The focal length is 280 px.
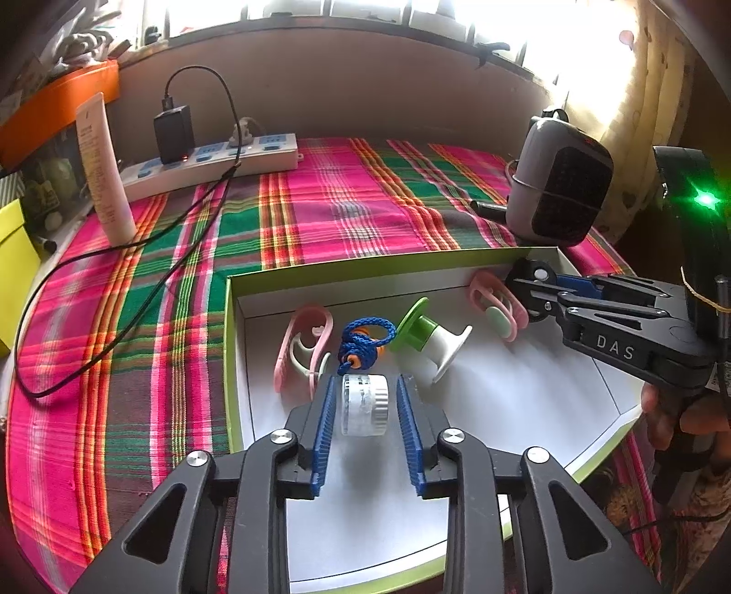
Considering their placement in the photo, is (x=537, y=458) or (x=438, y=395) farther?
(x=438, y=395)

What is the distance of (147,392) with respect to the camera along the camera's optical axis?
0.118 meters

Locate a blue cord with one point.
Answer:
(363, 343)

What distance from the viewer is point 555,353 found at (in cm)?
16.6

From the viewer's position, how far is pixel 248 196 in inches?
9.52

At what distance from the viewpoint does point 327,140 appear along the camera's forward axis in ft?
1.209

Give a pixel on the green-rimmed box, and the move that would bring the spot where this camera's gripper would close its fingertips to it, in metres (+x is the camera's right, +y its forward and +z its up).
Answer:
[347, 266], offset (-0.009, 0.018, 0.058)

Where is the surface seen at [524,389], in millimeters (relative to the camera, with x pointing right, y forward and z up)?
(96, 147, -48)

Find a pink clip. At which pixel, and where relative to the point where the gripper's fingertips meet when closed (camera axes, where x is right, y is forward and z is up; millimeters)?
(306, 343), offset (-29, 5, 19)

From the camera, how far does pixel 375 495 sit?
0.349ft

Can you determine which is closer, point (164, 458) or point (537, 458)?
point (537, 458)

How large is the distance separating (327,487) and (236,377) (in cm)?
6.3

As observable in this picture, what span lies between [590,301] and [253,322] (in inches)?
7.49

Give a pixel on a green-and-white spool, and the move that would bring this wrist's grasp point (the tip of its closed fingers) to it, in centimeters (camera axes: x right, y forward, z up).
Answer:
(427,335), offset (3.1, 0.4, 2.3)

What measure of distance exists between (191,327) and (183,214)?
0.139 m

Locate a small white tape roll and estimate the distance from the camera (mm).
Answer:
[365,403], 108 mm

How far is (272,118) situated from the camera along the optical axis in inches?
14.88

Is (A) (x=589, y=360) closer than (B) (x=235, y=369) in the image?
No

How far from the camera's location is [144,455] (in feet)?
0.318

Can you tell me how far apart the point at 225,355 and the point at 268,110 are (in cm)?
45.4

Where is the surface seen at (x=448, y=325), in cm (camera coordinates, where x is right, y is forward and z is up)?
(5.2, 17.0, -0.9)

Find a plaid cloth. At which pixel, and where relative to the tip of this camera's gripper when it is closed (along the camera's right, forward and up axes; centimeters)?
(347, 202), offset (-1.7, 11.9, 13.6)

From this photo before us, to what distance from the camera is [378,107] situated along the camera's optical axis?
1.338 ft
